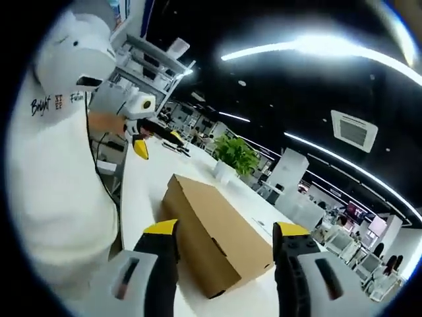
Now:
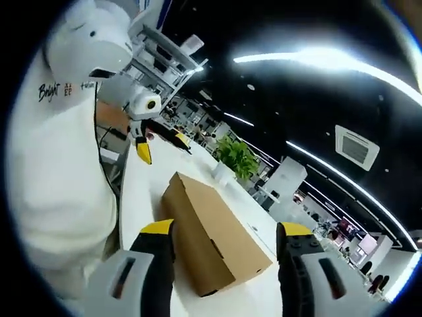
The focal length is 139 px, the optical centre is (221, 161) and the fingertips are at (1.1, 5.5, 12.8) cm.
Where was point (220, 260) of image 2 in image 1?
[223, 259]
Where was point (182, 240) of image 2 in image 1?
[184, 241]
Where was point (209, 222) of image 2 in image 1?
[210, 222]
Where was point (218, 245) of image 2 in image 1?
[220, 243]
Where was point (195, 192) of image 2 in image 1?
[194, 192]
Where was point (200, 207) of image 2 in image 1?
[200, 207]
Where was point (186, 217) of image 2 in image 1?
[186, 218]
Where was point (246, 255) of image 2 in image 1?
[251, 251]
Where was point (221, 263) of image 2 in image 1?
[224, 261]
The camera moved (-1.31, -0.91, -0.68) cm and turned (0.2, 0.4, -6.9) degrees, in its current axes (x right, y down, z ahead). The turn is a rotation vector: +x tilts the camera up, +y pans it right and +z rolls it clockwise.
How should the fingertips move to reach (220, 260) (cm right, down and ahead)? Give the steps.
Same point in image 1: (223, 259)
Lens distortion: too large to triangulate
Estimated depth ≈ 16.7 cm
Right of the camera ≈ -0.2 cm
Down from the camera ≈ 14.8 cm
From the fingertips = (right, down, depth) - fingertips = (-0.2, 14.8, 16.7) - (1.1, 5.5, 12.8) = (-1.3, 9.3, 3.9) cm
Between the fingers? no
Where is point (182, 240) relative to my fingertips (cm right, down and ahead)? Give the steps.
Same point in image 1: (184, 241)
Lens distortion: too large to triangulate
Estimated depth ≈ 23.6 cm
Right of the camera ≈ -7.7 cm
Down from the camera ≈ 15.8 cm
From the fingertips = (right, down, depth) - fingertips = (-7.7, 15.8, 23.6) - (1.1, 5.5, 12.8) = (-8.8, 10.3, 10.8) cm
Between the fingers? no
